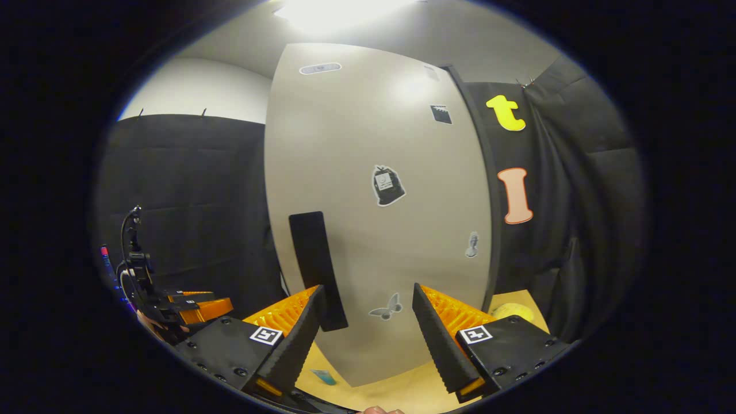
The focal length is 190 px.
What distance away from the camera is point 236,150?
1025 millimetres

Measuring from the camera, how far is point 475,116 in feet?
0.890

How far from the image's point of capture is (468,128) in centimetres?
27.2

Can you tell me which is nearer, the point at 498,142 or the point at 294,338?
the point at 294,338

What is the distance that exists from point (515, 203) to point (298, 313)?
98.2 centimetres

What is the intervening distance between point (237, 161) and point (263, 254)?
0.779 m

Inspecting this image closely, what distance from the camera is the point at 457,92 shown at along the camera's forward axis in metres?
0.273

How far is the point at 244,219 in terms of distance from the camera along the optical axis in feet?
3.474

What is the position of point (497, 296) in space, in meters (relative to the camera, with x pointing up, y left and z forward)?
(-0.478, -0.632, 0.650)

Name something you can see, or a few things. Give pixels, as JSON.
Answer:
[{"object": "door", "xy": [379, 201]}, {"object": "dark handle", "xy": [317, 270]}]

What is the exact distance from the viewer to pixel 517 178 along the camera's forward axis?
0.680 meters

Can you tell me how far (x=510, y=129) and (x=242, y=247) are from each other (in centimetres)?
178.3

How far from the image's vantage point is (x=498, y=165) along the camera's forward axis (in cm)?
72.2

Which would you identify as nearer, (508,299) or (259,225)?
(508,299)

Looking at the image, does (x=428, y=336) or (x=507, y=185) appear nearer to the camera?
(x=428, y=336)

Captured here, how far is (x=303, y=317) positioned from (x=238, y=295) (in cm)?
127.4

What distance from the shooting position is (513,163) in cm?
68.2

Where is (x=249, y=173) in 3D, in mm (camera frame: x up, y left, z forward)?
(303, 843, 1068)
